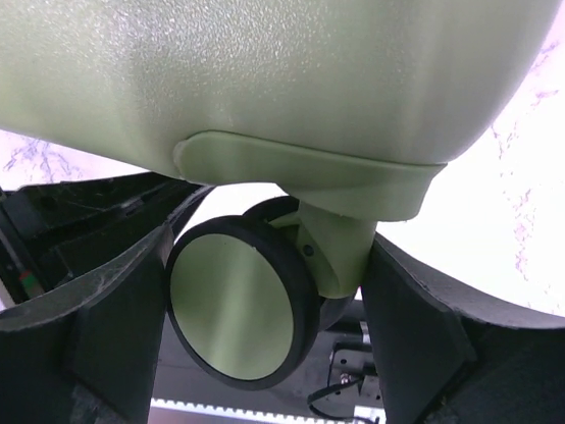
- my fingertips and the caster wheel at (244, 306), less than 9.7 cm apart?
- yes
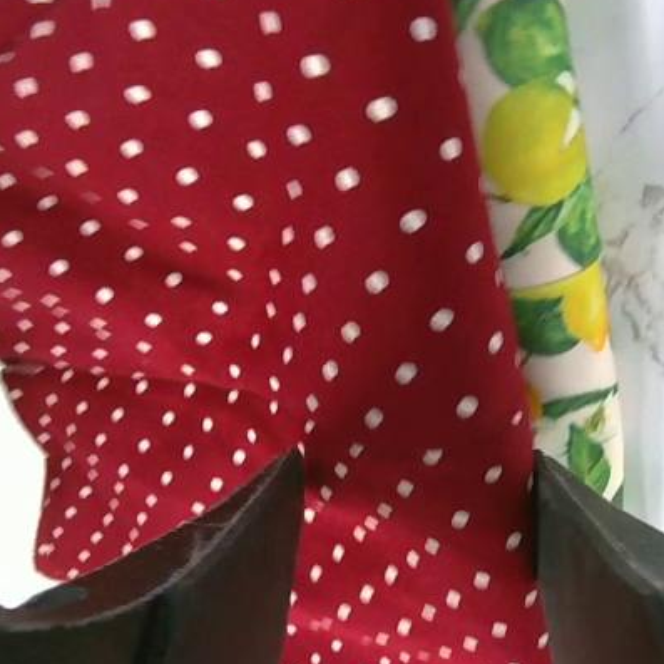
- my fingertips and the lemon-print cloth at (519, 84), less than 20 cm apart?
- yes
